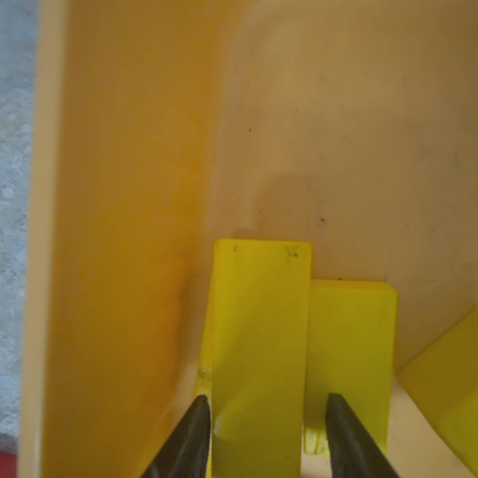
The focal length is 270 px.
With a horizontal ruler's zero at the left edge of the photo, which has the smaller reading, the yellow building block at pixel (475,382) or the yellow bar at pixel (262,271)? The yellow bar
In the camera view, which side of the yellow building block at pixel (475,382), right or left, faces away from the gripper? Right
